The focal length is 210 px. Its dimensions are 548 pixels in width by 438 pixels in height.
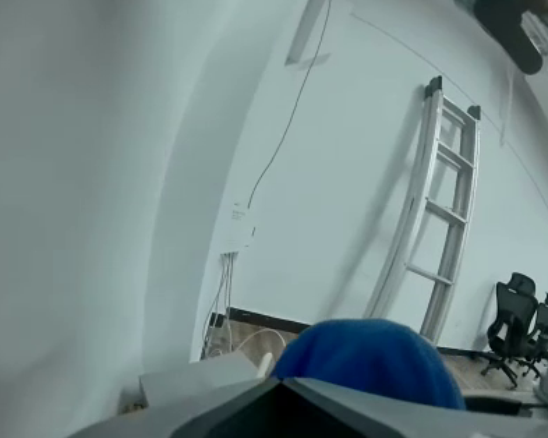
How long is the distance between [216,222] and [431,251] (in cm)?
154.6

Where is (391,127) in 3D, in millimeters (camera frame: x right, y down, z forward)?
(698, -587, 1197)

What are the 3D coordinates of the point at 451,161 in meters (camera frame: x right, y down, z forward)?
(1.052, -0.408, 1.075)

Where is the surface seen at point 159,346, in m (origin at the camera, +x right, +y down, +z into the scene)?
(-0.262, 0.272, 0.378)

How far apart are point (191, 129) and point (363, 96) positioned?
116.9cm

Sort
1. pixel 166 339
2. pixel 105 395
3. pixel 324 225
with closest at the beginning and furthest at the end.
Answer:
pixel 105 395, pixel 166 339, pixel 324 225

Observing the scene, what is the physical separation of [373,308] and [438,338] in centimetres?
47.6

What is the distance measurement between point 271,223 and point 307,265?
1.063 feet

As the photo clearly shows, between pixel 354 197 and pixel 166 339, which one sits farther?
pixel 354 197

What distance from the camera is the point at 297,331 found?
3.924 feet

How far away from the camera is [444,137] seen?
1.222 m

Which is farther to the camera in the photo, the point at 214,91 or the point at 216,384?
the point at 214,91

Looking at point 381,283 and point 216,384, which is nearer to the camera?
point 216,384

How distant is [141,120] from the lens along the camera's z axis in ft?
0.855

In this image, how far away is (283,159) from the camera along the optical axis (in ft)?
3.688

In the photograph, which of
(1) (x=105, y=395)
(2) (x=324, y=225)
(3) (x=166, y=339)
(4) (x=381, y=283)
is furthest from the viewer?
(2) (x=324, y=225)

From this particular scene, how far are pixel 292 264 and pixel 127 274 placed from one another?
95.5 centimetres

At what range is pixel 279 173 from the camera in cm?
112.7

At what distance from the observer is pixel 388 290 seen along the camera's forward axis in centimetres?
93.0

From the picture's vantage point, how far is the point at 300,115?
111.7 centimetres

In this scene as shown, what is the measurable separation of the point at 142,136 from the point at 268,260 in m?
0.955

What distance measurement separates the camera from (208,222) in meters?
0.384

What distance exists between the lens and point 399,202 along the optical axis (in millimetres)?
1242
